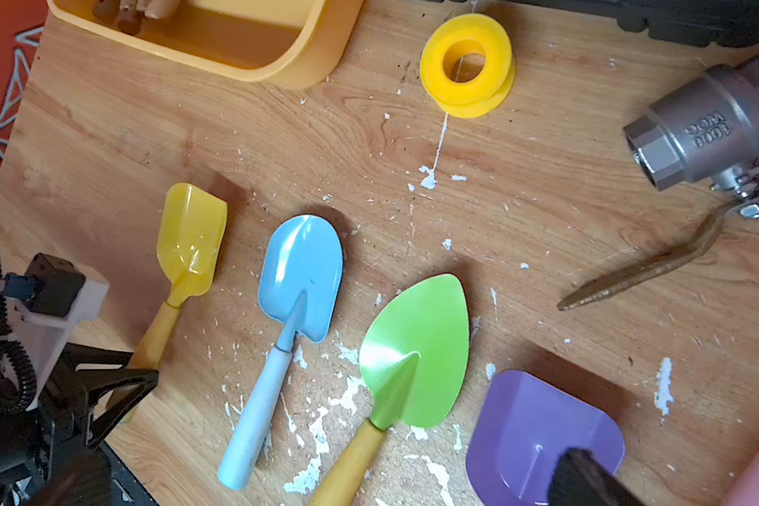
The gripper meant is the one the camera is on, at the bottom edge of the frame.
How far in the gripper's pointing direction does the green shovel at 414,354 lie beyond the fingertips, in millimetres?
183
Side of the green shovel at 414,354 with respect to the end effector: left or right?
right
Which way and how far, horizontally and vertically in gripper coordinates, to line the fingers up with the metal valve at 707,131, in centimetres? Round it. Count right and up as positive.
+18, +2
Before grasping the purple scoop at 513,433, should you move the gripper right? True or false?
True.
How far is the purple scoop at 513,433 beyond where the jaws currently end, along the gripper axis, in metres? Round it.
0.13
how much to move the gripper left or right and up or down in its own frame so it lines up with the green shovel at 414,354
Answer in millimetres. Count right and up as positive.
+55, -136
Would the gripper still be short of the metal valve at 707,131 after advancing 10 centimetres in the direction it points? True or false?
True.
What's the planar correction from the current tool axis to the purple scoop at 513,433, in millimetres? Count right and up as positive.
+108, -147
